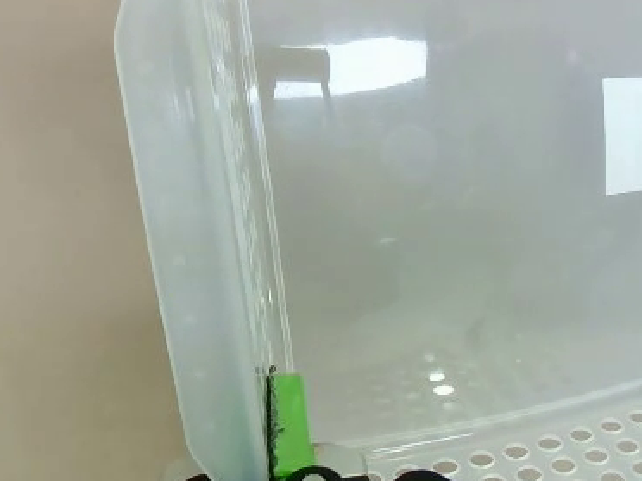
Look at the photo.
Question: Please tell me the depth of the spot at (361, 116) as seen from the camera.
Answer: 19.0 centimetres.

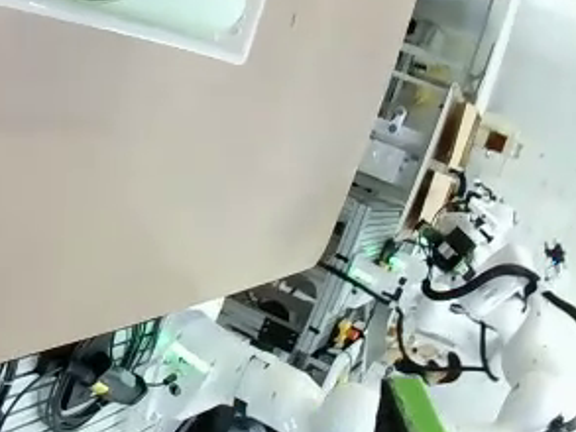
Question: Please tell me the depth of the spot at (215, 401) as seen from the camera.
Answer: 119.2 centimetres.

